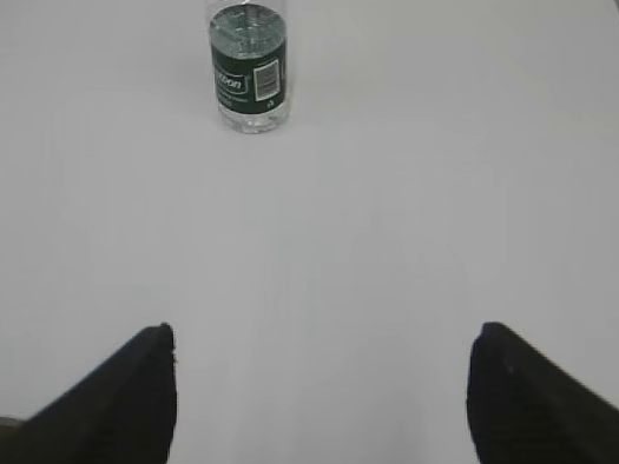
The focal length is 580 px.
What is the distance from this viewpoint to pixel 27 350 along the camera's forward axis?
35.4cm

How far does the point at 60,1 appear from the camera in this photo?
1.813 feet

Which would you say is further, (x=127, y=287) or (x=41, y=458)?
(x=127, y=287)

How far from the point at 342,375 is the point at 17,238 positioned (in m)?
0.239

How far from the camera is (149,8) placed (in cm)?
54.6

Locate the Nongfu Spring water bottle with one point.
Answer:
[250, 50]

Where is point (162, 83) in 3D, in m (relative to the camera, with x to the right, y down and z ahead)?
(-0.124, -0.125, 0.489)

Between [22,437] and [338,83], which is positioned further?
[338,83]

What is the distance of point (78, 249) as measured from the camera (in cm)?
39.6

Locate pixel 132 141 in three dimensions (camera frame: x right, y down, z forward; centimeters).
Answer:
(-13.7, -7.0, 45.3)

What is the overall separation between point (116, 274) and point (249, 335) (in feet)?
0.326

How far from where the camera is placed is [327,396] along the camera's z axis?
338mm

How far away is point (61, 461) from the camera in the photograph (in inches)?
3.04

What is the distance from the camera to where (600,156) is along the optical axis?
446 mm

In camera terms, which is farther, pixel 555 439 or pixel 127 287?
pixel 127 287

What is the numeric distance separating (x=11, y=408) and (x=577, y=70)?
499 mm

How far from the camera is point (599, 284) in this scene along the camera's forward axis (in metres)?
0.382

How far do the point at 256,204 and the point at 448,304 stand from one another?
15.2cm
